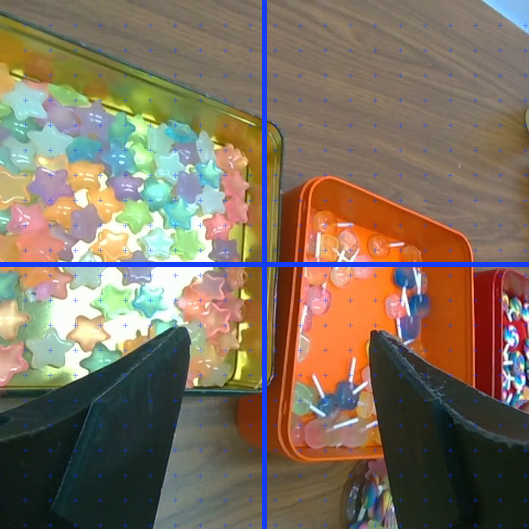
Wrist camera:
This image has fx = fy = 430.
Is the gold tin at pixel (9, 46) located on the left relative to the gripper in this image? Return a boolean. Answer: true
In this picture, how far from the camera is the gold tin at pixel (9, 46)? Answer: 21.9 centimetres
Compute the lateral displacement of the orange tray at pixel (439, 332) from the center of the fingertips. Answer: right by 13.4 centimetres
